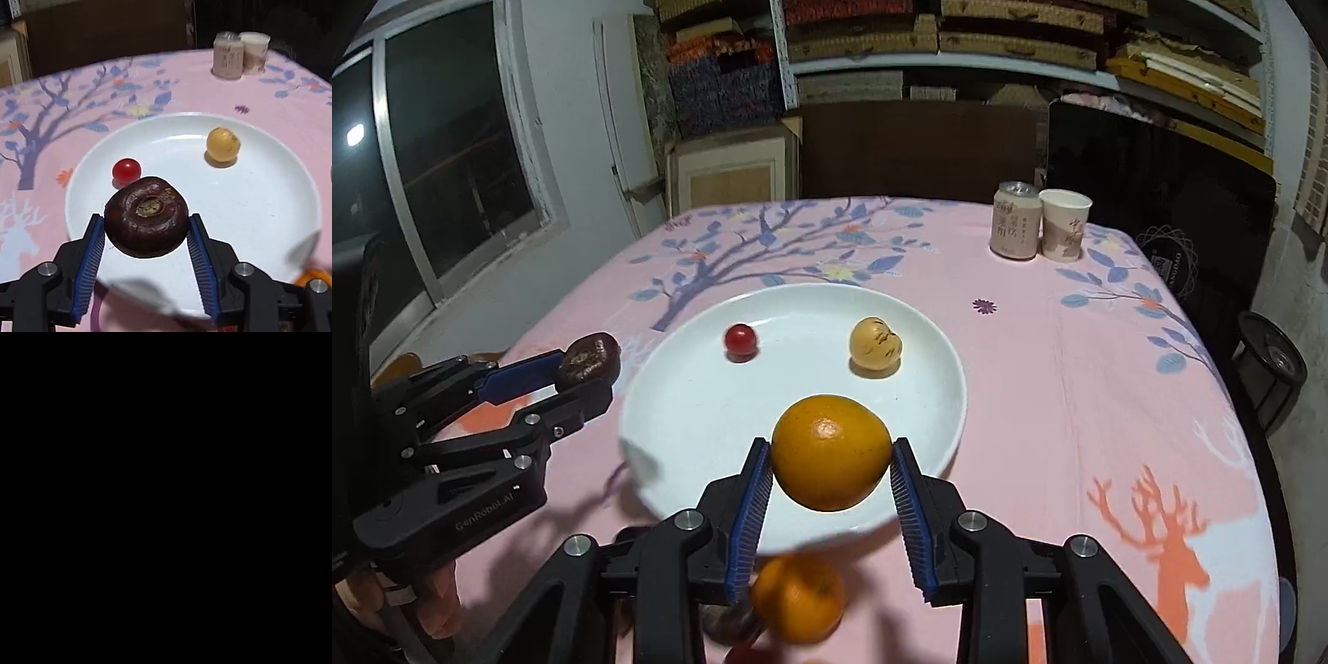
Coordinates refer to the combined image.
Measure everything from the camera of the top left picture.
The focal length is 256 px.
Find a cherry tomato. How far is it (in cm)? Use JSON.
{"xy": [126, 169], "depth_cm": 27.1}
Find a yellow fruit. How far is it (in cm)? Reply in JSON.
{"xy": [222, 143], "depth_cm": 28.2}
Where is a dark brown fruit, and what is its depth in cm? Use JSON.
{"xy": [147, 217], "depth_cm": 11.6}
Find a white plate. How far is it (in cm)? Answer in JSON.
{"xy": [294, 176], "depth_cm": 25.3}
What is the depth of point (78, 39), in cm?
117.4
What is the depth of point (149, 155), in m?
0.32
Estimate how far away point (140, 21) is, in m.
1.17
